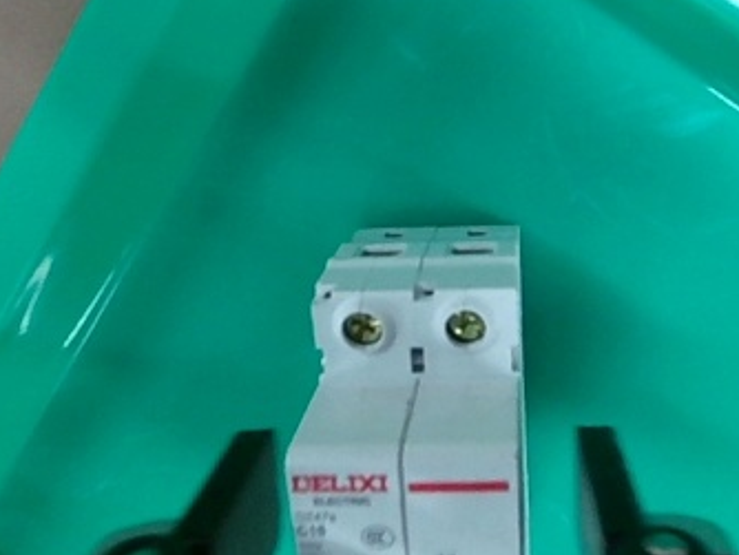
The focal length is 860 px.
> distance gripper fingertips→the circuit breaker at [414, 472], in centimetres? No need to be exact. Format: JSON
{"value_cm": 3}
